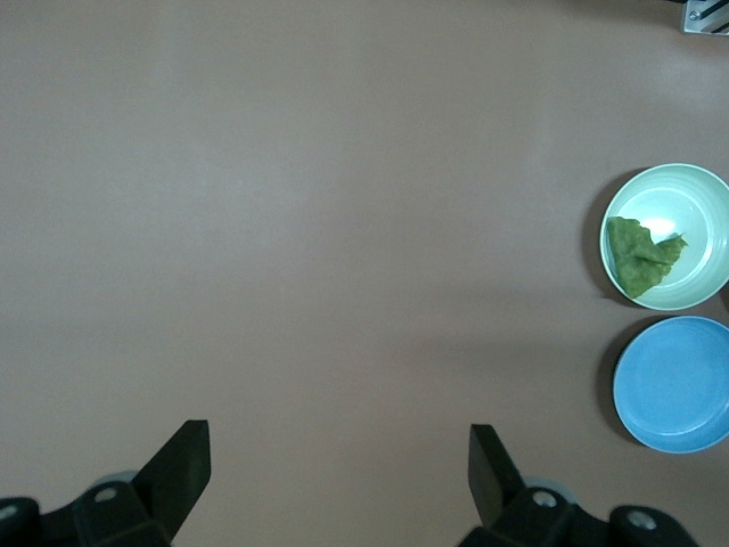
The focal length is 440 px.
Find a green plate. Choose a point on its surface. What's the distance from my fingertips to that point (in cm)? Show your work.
Where the fingertips would meet: pixel (340, 445), depth ≈ 16.4 cm
Green plate: pixel (697, 192), depth ≈ 60.7 cm
Forward = object depth - fingertip depth = 60.7 - 16.4 = 44.3 cm
Right of the fingertips ≈ 46.8 cm
Down from the fingertips ≈ -18.2 cm
Distance = √(forward² + right² + down²) = √(44.3² + 46.8² + (-18.2)²) = 67.0 cm
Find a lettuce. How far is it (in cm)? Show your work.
Location: (636, 255)
Edge pixels: (625, 290), (648, 228)
Apparent size = √((648 - 625)² + (290 - 228)²) = 66 px
True size ≈ 9.1 cm
Depth = focal length × true size / apparent size = 440 × 9.1 / 66 = 60.7 cm
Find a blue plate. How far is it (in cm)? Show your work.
Location: (676, 385)
Edge pixels: (670, 318), (670, 452)
Apparent size = 452 - 318 = 134 px
True size ≈ 19.6 cm
Depth = focal length × true size / apparent size = 440 × 19.6 / 134 = 64.4 cm
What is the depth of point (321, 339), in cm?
61.7
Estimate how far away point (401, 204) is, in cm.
60.6
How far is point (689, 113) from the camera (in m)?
0.608
